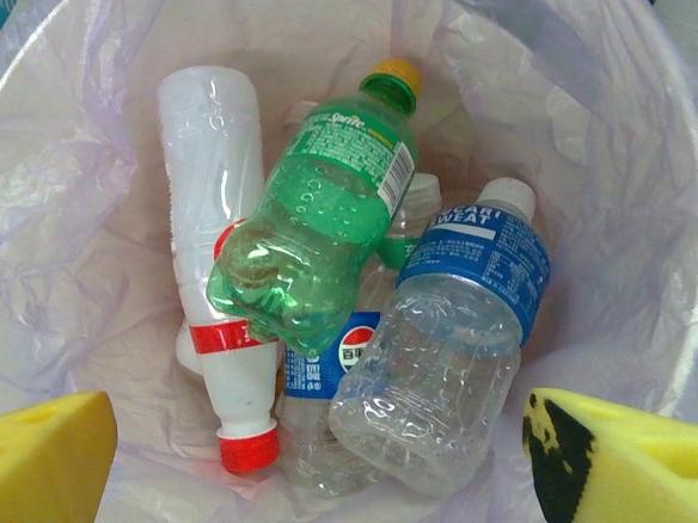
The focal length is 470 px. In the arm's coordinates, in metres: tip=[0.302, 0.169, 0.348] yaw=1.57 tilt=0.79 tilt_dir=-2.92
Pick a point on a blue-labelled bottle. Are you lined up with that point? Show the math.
Blue-labelled bottle: at (459, 344)
Going straight down, the gripper lands at: (368, 401)
Offset right in the picture: about 0.035 m
Offset up in the picture: about 0.020 m
Picture right, in the arm's axes = (cos(yaw), sin(yaw)) = (cos(1.57), sin(1.57)) = (0.001, 1.000)
Picture up, in the arm's axes = (-sin(yaw), cos(yaw)) = (-1.000, 0.001)
Move = offset right * picture right + offset up * picture up = 0.035 * (0.001, 1.000) + 0.020 * (-1.000, 0.001) = (-0.020, 0.035) m
Goal = tip + move = (0.302, 0.169) + (-0.020, 0.035) = (0.282, 0.204) m
Length of the move = sqrt((-0.020)^2 + 0.035^2) = 0.040 m
Lined up (within 0.02 m)? 0.040 >= 0.02, so no
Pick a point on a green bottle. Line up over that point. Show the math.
Green bottle: at (316, 237)
Going straight down, the gripper lands at: (368, 401)
Offset right in the picture: about -0.017 m
Offset up in the picture: about 0.063 m
Picture right, in the arm's axes = (cos(yaw), sin(yaw)) = (cos(1.57), sin(1.57)) = (0.001, 1.000)
Picture up, in the arm's axes = (-sin(yaw), cos(yaw)) = (-1.000, 0.001)
Move = offset right * picture right + offset up * picture up = -0.017 * (0.001, 1.000) + 0.063 * (-1.000, 0.001) = (-0.063, -0.017) m
Goal = tip + move = (0.302, 0.169) + (-0.063, -0.017) = (0.239, 0.152) m
Length of the move = sqrt((-0.063)^2 + (-0.017)^2) = 0.065 m
Lined up to begin with (within 0.02 m)? 0.065 >= 0.02, so no
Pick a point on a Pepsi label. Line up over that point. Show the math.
Pepsi label: at (328, 368)
Going straight down, the gripper lands at: (368, 401)
Offset right in the picture: about -0.025 m
Offset up in the picture: about 0.014 m
Picture right, in the arm's axes = (cos(yaw), sin(yaw)) = (cos(1.57), sin(1.57)) = (0.001, 1.000)
Picture up, in the arm's axes = (-sin(yaw), cos(yaw)) = (-1.000, 0.001)
Move = offset right * picture right + offset up * picture up = -0.025 * (0.001, 1.000) + 0.014 * (-1.000, 0.001) = (-0.014, -0.025) m
Goal = tip + move = (0.302, 0.169) + (-0.014, -0.025) = (0.288, 0.144) m
Length of the move = sqrt((-0.014)^2 + (-0.025)^2) = 0.029 m
Lined up to begin with (within 0.02 m)? 0.029 >= 0.02, so no
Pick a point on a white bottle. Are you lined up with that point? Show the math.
White bottle: at (218, 189)
Going straight down, the gripper lands at: (368, 401)
Offset right in the picture: about -0.072 m
Offset up in the picture: about 0.099 m
Picture right, in the arm's axes = (cos(yaw), sin(yaw)) = (cos(1.57), sin(1.57)) = (0.001, 1.000)
Picture up, in the arm's axes = (-sin(yaw), cos(yaw)) = (-1.000, 0.001)
Move = offset right * picture right + offset up * picture up = -0.072 * (0.001, 1.000) + 0.099 * (-1.000, 0.001) = (-0.099, -0.072) m
Goal = tip + move = (0.302, 0.169) + (-0.099, -0.072) = (0.203, 0.097) m
Length of the move = sqrt((-0.099)^2 + (-0.072)^2) = 0.122 m
Lined up (within 0.02 m)? 0.122 >= 0.02, so no
